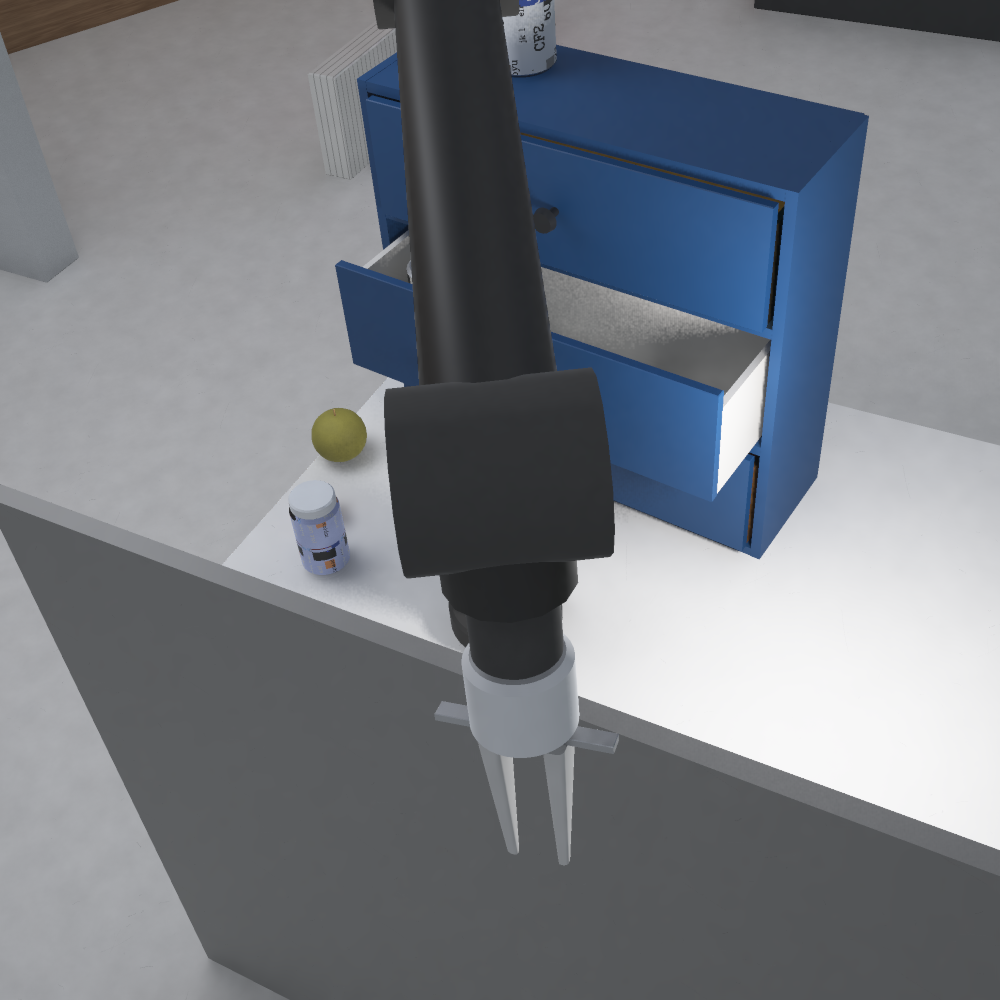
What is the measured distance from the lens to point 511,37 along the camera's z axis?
136.0 cm

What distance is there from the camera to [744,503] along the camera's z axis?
1.47 meters

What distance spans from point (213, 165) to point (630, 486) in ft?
7.90

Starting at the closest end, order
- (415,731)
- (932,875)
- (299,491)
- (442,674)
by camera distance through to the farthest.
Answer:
(932,875), (442,674), (415,731), (299,491)

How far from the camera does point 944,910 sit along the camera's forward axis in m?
0.92

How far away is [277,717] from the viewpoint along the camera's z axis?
122.6 cm

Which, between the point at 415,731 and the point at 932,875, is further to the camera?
the point at 415,731

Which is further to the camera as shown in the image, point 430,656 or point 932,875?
point 430,656

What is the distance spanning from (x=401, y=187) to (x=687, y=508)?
19.94 inches

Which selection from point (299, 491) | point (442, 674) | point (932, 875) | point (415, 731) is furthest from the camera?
point (299, 491)

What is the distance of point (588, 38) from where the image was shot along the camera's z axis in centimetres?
399.2

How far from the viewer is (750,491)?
1.46m

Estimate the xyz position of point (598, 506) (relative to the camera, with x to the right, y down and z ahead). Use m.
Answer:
(0.048, 0.003, 0.625)

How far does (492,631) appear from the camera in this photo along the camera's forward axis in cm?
69.7

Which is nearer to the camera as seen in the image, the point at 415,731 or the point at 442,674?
the point at 442,674

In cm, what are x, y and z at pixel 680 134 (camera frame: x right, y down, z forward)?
(18.2, -36.8, 127.9)

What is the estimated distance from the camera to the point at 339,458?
5.506 feet

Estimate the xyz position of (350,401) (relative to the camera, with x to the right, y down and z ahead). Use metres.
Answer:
(-0.326, -0.215, 2.769)

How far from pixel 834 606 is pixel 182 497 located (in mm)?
1525

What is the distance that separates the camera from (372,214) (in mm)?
3322

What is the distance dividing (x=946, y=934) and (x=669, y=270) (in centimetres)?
69.2

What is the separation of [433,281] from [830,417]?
110.1 cm

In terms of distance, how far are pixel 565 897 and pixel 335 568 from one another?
531mm
